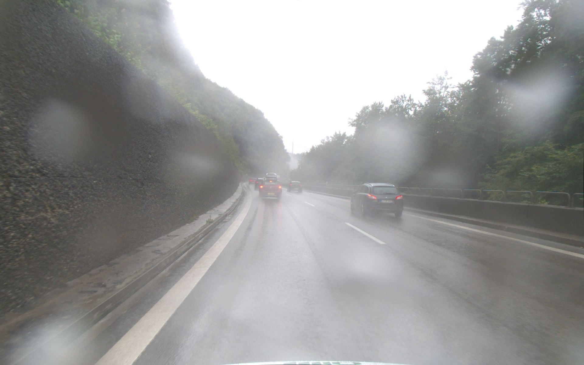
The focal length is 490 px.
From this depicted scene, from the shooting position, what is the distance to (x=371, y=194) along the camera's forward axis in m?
20.6

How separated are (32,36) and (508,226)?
14.4m

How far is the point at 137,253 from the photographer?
9023 mm

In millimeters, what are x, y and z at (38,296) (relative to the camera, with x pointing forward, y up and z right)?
(5562, -1259, -2925)

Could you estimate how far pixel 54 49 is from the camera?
7.81m

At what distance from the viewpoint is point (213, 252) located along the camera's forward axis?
10.5m

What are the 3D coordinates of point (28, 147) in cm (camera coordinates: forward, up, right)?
(612, 38, -334)

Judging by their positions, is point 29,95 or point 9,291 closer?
point 9,291

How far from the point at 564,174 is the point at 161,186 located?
18844 mm

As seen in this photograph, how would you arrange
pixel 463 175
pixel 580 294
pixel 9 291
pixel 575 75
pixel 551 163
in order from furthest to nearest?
pixel 463 175 > pixel 575 75 > pixel 551 163 > pixel 580 294 > pixel 9 291

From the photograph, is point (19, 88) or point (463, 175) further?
point (463, 175)

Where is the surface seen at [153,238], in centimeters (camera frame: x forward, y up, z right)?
(1064, -121, -310)

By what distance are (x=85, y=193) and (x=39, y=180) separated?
1425mm

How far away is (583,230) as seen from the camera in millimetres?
13301

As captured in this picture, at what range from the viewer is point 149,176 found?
39.1 ft

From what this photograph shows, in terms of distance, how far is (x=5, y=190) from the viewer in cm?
552

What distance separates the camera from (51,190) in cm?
667

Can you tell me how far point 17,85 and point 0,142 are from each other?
45.0 inches

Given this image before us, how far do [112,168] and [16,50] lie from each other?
313 cm

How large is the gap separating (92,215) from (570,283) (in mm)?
7728

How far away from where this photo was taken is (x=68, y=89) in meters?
8.14

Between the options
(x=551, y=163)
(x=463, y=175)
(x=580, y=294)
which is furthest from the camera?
(x=463, y=175)

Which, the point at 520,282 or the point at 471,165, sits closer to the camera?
the point at 520,282
